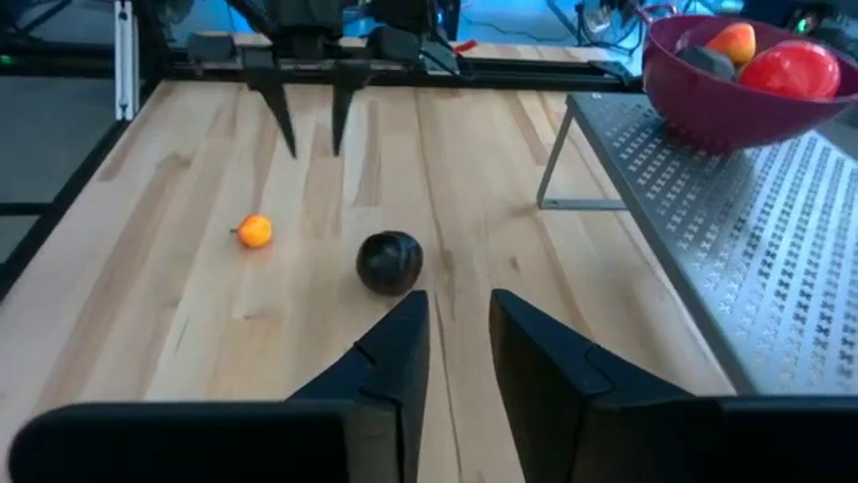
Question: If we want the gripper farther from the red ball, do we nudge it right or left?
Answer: left

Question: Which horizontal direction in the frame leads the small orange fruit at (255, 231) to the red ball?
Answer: right

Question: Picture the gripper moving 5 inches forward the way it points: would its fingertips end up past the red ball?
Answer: no

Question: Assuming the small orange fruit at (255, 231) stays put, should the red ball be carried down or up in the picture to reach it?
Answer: down

